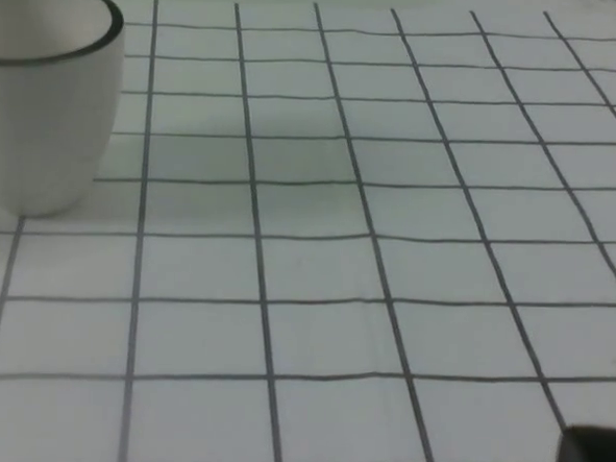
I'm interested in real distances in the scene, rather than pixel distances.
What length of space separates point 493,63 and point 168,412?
31.4cm

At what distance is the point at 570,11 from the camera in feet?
1.980

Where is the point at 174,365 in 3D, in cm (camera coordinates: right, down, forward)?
(-4.6, 4.6, 32.4)

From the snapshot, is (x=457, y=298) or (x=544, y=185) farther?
(x=544, y=185)

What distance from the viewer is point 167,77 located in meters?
0.490

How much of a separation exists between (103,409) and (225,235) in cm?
10.4

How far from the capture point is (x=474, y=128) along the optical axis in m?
0.474

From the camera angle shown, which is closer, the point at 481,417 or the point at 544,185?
the point at 481,417

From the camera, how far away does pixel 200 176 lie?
420mm

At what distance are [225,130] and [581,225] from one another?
16.9 centimetres

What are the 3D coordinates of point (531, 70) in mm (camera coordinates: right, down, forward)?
(124, -90, 532)

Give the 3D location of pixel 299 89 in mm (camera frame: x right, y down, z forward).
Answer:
(-4, -74, 494)

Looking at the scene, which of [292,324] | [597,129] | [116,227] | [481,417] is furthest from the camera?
[597,129]

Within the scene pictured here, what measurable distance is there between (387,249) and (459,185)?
0.207ft

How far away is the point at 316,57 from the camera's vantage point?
1.714 ft

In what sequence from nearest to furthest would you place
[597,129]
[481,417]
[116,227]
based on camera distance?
[481,417] < [116,227] < [597,129]

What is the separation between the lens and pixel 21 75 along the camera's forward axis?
12.80 inches

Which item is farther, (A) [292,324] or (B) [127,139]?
(B) [127,139]

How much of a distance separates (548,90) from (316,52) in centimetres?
12.8

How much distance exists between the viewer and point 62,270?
0.360m

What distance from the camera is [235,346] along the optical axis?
0.334 m

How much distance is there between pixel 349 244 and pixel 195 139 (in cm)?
10.2

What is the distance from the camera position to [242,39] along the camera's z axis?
1.754 ft
